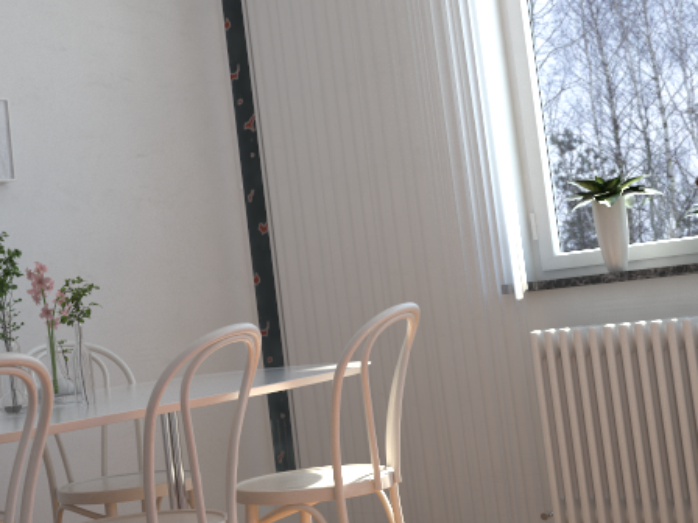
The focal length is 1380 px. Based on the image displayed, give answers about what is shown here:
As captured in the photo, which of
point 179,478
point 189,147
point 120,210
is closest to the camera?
point 179,478

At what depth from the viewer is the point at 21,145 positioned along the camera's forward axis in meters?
4.44

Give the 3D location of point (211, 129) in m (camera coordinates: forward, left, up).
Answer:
(5.24, 0.53, 0.50)

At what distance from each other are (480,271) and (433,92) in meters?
0.63

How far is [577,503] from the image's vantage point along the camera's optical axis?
14.3 ft

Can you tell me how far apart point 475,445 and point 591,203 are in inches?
35.9

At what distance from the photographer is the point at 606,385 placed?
4.31m

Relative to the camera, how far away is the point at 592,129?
476 cm

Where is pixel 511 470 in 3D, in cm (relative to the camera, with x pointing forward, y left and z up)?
(462, -53, -68)

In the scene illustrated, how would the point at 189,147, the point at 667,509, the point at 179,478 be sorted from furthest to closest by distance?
1. the point at 189,147
2. the point at 667,509
3. the point at 179,478

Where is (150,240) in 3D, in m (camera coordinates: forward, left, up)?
(4.90, 0.71, 0.07)

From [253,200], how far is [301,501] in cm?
223

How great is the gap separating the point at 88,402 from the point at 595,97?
2.36m

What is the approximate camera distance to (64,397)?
129 inches

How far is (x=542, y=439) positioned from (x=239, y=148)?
165cm

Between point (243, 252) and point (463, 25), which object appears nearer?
point (463, 25)

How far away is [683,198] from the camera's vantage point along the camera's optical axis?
460cm

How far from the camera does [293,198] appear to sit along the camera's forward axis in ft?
16.7

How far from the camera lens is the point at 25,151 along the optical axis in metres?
4.46

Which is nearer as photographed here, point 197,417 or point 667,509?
point 667,509

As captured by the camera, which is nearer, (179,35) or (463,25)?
(463,25)

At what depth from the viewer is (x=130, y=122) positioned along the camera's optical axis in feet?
16.0

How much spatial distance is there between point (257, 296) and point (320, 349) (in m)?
0.42
